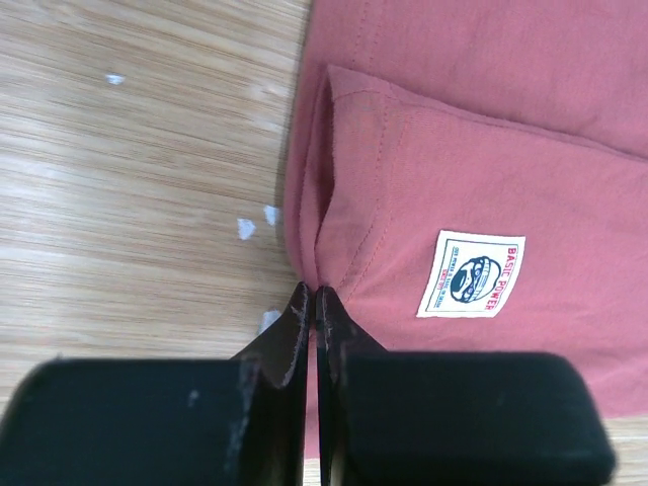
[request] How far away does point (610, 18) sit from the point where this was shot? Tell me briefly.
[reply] From where the picture was taken, point (610, 18) is about 151 mm away.
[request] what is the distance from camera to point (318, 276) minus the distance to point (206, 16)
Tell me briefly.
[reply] How much farther point (318, 276) is than point (206, 16) from the camera: 33 mm.
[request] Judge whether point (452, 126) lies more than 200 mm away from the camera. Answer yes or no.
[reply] No
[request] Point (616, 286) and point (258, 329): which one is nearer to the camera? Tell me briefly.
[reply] Of point (616, 286) and point (258, 329), the lower depth value goes to point (258, 329).
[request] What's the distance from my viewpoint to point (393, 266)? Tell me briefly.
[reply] The z-distance from the camera to point (393, 266) is 156 mm.
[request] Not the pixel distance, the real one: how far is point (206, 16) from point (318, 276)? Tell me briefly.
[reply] Straight-line distance, point (206, 16) to point (318, 276): 92 mm.
